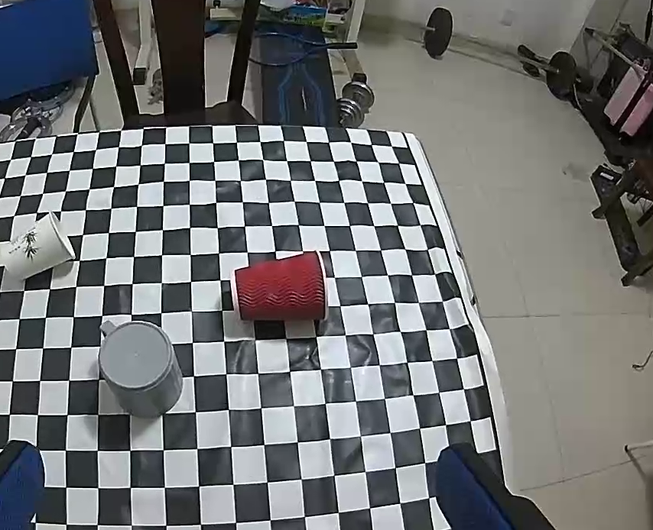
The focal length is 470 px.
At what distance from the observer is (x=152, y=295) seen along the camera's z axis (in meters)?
0.579

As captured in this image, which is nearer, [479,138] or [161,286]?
[161,286]

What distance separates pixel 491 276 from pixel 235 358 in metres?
1.324

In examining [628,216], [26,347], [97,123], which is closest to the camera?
[26,347]

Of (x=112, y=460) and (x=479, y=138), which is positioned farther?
(x=479, y=138)

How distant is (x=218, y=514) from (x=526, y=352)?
53.31 inches

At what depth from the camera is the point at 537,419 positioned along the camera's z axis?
55.25 inches

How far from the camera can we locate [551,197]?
79.58 inches

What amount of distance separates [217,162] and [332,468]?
1.594 feet

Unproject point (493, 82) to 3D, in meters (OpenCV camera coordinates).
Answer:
(0.999, -1.059, 2.482)

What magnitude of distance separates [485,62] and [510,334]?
1.840 m

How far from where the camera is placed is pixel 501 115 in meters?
2.293

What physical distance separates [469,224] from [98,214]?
1.460 metres

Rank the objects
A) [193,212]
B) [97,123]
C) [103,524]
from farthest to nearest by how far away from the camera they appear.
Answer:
[97,123], [193,212], [103,524]

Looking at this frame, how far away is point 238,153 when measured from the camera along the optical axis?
29.20 inches

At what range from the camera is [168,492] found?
1.496 ft

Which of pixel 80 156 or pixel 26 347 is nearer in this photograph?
pixel 26 347

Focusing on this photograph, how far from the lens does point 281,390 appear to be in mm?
550

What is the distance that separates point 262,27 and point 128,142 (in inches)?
58.53

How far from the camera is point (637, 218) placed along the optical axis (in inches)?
84.20

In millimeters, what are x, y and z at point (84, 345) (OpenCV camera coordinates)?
(-298, 98, 524)

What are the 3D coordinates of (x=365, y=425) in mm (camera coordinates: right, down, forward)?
(51, 192, 549)

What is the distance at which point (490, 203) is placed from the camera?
1883 mm
